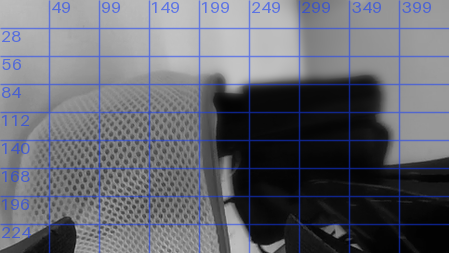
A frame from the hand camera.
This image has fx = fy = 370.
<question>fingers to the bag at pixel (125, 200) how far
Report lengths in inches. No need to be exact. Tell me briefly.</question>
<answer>About 2 inches from the bag at pixel (125, 200).</answer>
